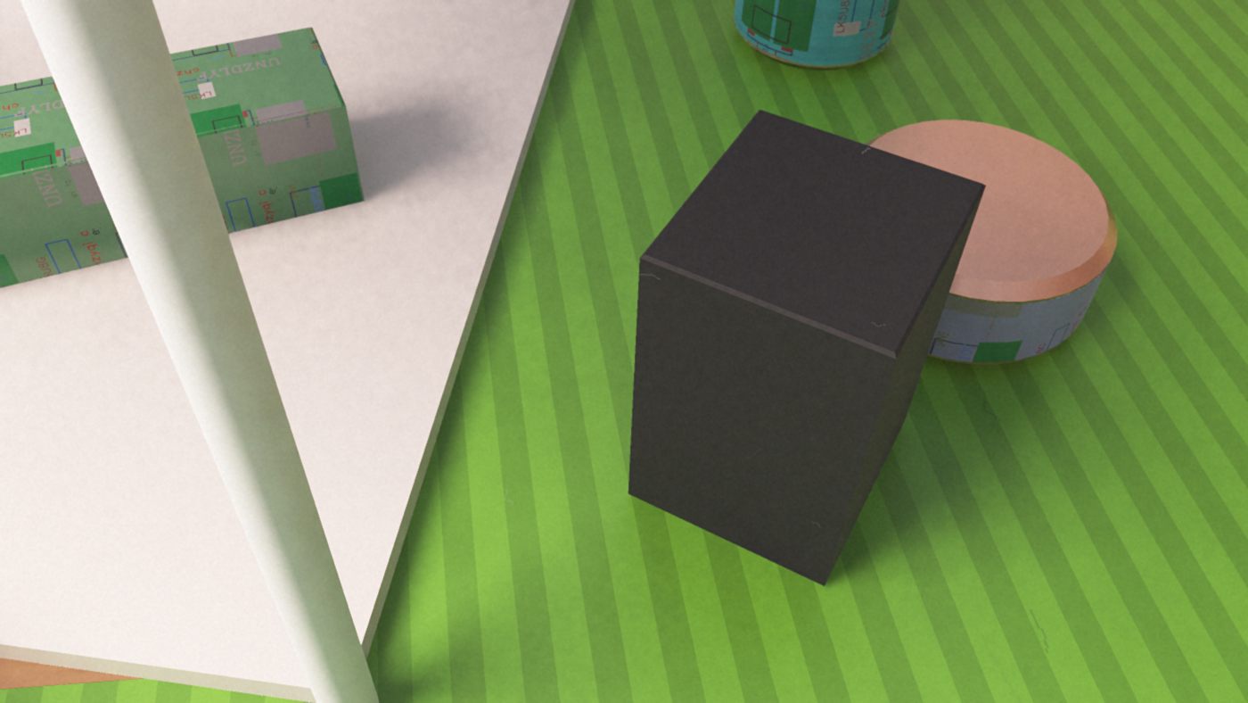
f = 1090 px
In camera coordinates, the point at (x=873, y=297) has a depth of 22.6cm.
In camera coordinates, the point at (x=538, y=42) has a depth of 43.5cm.
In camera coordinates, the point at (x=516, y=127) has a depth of 39.7cm.
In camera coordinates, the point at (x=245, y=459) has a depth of 17.4cm.
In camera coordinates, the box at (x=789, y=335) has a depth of 22.7cm.
